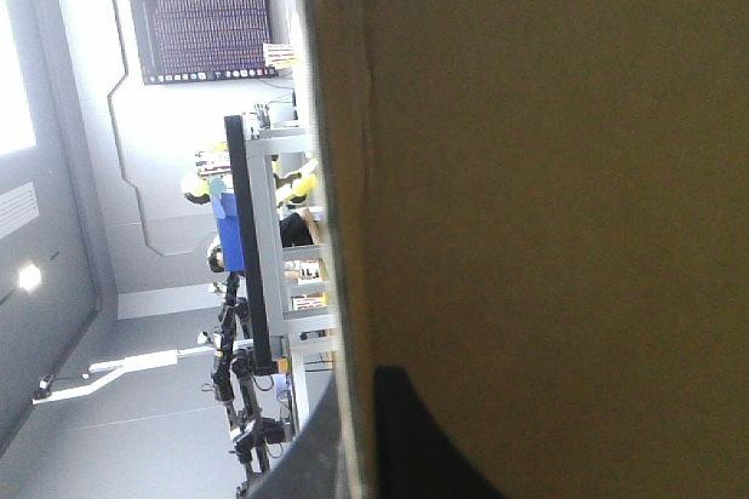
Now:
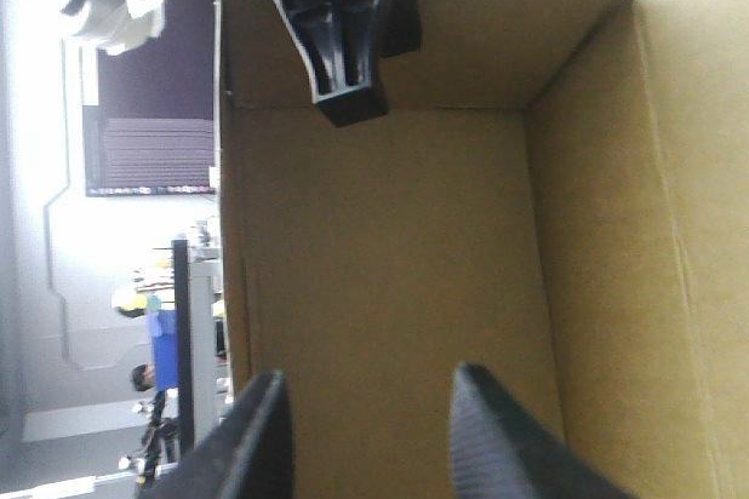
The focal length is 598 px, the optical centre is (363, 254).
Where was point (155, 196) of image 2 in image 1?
[213, 82]
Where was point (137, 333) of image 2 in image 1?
[210, 220]
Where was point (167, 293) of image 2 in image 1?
[228, 176]
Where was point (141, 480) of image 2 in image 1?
[219, 353]
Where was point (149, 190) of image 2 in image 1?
[207, 76]
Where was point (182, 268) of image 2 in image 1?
[238, 144]
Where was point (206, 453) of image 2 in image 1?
on the gripper
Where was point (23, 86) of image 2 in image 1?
out of view
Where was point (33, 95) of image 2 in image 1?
out of view
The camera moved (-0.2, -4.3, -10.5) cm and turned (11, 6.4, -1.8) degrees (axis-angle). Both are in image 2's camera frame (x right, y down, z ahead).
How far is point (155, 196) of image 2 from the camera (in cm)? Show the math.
In image 1: (213, 82)
Lens distortion: small
Without the rotation = (213, 82) rotated by (-11, -6.4, 1.8) degrees = (150, 192)
Shift in x = 150 - 155 = -5 px, too small to triangulate
Depth ≈ 570.4 cm
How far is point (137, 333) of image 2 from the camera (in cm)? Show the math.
In image 1: (210, 220)
Lens distortion: small
Without the rotation = (210, 220) rotated by (-11, -6.4, 1.8) degrees = (134, 330)
Shift in x = 134 - 137 = -3 px, too small to triangulate
Depth ≈ 576.8 cm
